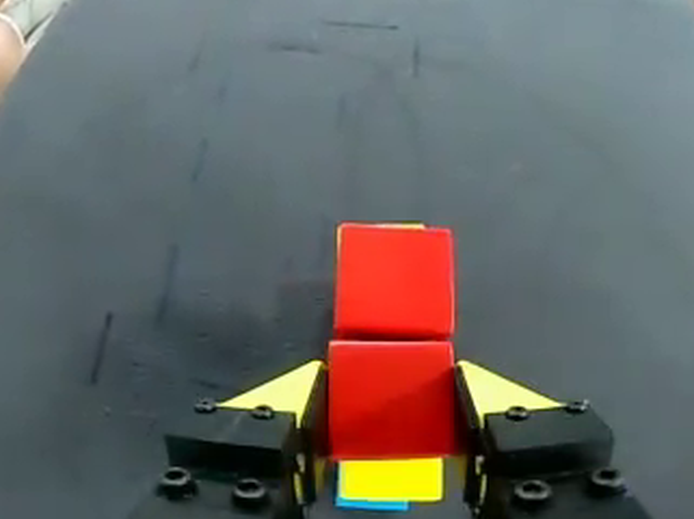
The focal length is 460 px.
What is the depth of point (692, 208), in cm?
28.3
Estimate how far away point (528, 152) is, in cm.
29.1
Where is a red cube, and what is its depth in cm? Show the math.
Pixel: (394, 284)
Endpoints: (336, 280), (452, 283)
Size in the image = √((452 − 336)² + (283 − 280)²) = 116 px
Real size ≈ 3.0 cm
Distance from the camera = focal length × real size ÷ size in the image = 460 × 3.0 ÷ 116 = 11.9 cm
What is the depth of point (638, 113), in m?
0.322
